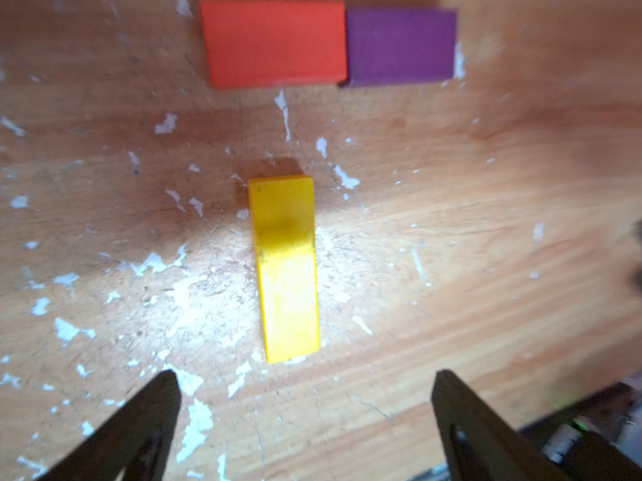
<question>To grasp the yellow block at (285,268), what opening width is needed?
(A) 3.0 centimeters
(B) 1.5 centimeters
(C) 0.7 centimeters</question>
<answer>A</answer>
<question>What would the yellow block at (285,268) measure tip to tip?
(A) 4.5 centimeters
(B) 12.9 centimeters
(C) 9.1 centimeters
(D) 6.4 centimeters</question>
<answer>C</answer>
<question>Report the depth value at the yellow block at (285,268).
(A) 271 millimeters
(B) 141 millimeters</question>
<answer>B</answer>
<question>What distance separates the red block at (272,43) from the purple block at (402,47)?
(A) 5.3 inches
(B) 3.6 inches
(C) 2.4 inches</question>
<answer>C</answer>
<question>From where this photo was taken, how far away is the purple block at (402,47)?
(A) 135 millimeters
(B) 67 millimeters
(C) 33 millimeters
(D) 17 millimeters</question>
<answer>A</answer>
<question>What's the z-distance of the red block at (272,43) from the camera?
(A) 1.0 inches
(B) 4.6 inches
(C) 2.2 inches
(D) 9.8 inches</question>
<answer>B</answer>
